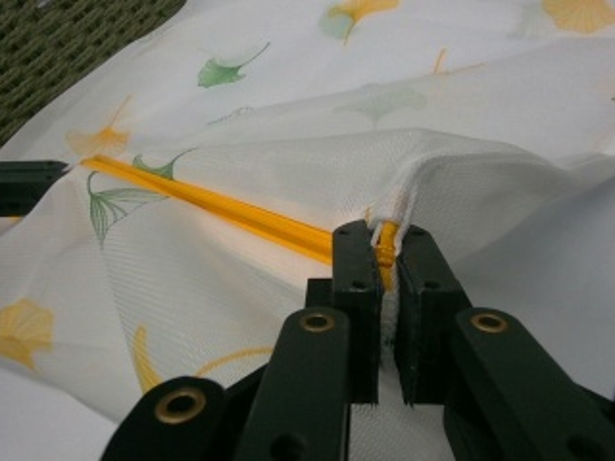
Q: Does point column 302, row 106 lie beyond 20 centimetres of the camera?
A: yes
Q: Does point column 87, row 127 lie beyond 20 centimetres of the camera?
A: yes
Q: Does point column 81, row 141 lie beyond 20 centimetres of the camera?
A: yes
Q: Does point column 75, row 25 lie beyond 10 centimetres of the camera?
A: yes
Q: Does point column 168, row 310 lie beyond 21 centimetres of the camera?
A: no
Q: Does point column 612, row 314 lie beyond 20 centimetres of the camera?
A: no
